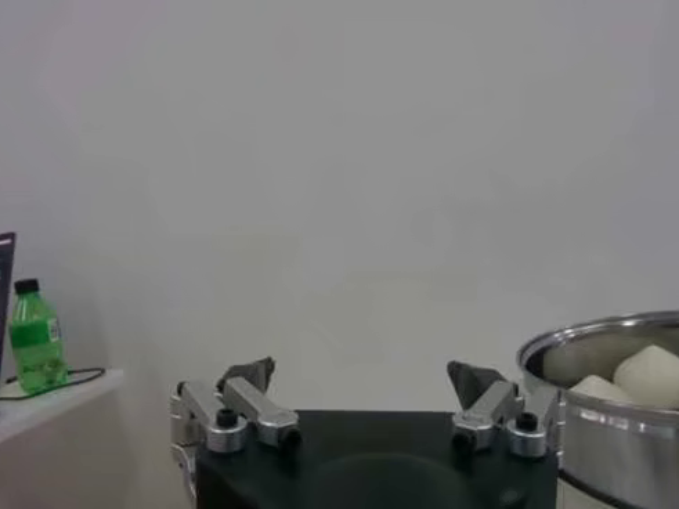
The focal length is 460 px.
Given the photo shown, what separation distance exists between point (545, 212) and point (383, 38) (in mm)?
364

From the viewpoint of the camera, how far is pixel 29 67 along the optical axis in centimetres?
86.6

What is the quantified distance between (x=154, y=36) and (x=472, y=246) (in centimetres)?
65.4

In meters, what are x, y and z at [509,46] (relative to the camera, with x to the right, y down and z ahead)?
(0.250, -0.305, 0.661)

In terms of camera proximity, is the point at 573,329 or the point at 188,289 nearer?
the point at 573,329

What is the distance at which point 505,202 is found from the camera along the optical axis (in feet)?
2.248

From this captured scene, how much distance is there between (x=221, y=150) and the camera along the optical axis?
78.9 centimetres

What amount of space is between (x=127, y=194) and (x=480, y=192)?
624mm

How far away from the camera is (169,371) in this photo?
33.75 inches

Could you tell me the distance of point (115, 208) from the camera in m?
0.850

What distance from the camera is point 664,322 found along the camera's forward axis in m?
0.468

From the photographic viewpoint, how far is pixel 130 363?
87.6cm

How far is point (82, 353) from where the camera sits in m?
0.899

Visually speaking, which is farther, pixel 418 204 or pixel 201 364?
pixel 201 364

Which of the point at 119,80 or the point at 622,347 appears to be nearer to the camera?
the point at 622,347

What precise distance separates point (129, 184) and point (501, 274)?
2.199 feet

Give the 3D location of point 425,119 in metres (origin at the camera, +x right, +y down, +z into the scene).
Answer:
(0.133, -0.208, 0.702)
